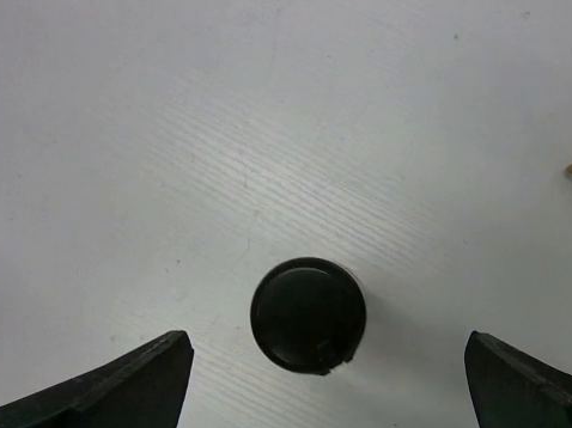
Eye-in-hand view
the short dark black-capped jar near x=309, y=307 from gripper fingertips: 6.0 centimeters.
